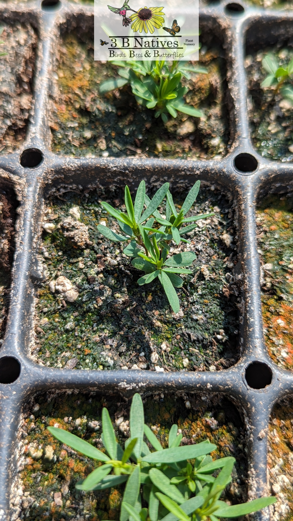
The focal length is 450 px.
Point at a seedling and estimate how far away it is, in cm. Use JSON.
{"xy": [155, 237], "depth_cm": 9.9}
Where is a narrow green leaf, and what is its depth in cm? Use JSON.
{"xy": [180, 453], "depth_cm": 8.2}
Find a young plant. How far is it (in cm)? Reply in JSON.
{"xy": [156, 86], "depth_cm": 12.0}
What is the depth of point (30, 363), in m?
0.10
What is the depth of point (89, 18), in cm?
13.3
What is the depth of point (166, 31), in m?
0.12
